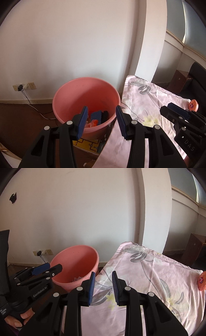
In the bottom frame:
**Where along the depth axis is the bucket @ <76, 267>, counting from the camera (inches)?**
17.0 in

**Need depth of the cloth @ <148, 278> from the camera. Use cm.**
23.4 cm

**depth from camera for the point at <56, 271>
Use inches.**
5.4 in

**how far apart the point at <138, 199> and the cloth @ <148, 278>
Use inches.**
23.1 in

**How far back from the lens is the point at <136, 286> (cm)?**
22.0 cm

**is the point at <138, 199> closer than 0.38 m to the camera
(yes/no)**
No

